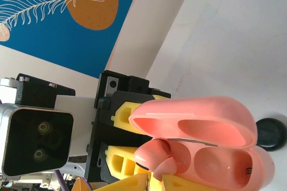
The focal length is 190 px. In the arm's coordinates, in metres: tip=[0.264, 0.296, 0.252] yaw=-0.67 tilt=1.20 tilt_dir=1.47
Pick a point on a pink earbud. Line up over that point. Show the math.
Pink earbud: at (152, 154)
Going straight down, the gripper lands at: (155, 182)
Offset right in the picture ≈ 0.005 m
Offset up in the picture ≈ 0.013 m
Picture right, in the arm's axes = (cos(yaw), sin(yaw)) = (cos(-0.67), sin(-0.67)) = (0.784, -0.621)
Picture up, in the arm's axes = (-sin(yaw), cos(yaw)) = (0.621, 0.784)
Move = offset right × picture right + offset up × picture up = 0.005 × (0.784, -0.621) + 0.013 × (0.621, 0.784) = (0.012, 0.007) m
Target = tip + move = (0.264, 0.296) + (0.012, 0.007) = (0.276, 0.303) m
Length of the move = √(0.012² + 0.007²) = 0.014 m
Lined up to begin with (within 0.02 m)? 0.014 < 0.02, so yes
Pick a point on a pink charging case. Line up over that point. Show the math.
Pink charging case: at (226, 170)
Going straight down, the gripper lands at: (155, 182)
Offset right in the picture ≈ 0.031 m
Offset up in the picture ≈ 0.004 m
Picture right, in the arm's axes = (cos(yaw), sin(yaw)) = (cos(-0.67), sin(-0.67)) = (0.784, -0.621)
Picture up, in the arm's axes = (-sin(yaw), cos(yaw)) = (0.621, 0.784)
Move = offset right × picture right + offset up × picture up = 0.031 × (0.784, -0.621) + 0.004 × (0.621, 0.784) = (0.027, -0.016) m
Target = tip + move = (0.264, 0.296) + (0.027, -0.016) = (0.291, 0.280) m
Length of the move = √(0.027² + (-0.016)²) = 0.031 m
Lined up to begin with (within 0.02 m)? 0.031 ≥ 0.02, so no
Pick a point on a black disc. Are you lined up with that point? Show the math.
Black disc: at (271, 134)
Going straight down, the gripper lands at: (155, 182)
Offset right in the picture ≈ -0.024 m (as if seen from straight overhead; perspective puts the point's pixel right of the landing spot)
Offset up in the picture ≈ 0.078 m
Picture right, in the arm's axes = (cos(yaw), sin(yaw)) = (cos(-0.67), sin(-0.67)) = (0.784, -0.621)
Picture up, in the arm's axes = (-sin(yaw), cos(yaw)) = (0.621, 0.784)
Move = offset right × picture right + offset up × picture up = -0.024 × (0.784, -0.621) + 0.078 × (0.621, 0.784) = (0.030, 0.076) m
Target = tip + move = (0.264, 0.296) + (0.030, 0.076) = (0.294, 0.372) m
Length of the move = √(0.030² + 0.076²) = 0.082 m
Lined up (within 0.02 m)? 0.082 ≥ 0.02, so no
